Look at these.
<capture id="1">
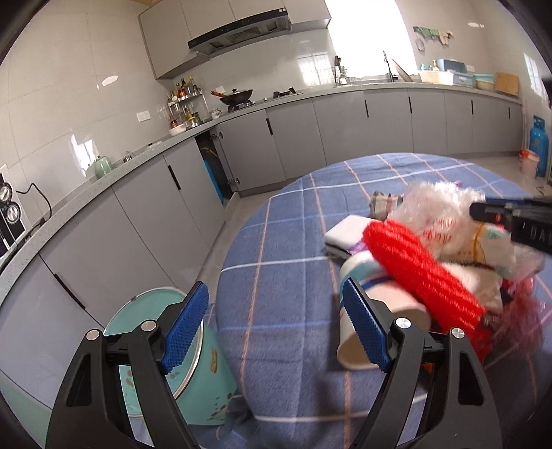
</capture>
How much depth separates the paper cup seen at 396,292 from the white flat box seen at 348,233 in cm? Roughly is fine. 13 cm
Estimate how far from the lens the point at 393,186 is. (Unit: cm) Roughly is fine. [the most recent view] 35 cm
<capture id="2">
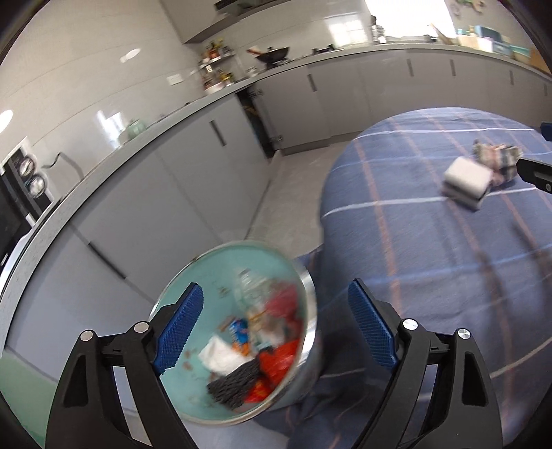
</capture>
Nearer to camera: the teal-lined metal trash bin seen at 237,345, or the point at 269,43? the teal-lined metal trash bin seen at 237,345
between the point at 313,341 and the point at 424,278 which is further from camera the point at 313,341
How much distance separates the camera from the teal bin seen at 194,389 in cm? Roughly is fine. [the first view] 18 cm
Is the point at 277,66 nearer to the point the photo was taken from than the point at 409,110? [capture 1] no
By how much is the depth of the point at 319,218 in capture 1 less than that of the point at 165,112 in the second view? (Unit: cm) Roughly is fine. 98 cm
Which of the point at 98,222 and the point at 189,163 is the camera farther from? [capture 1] the point at 189,163
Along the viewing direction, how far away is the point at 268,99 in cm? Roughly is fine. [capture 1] 164 cm
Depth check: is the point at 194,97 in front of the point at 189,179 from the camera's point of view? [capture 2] no
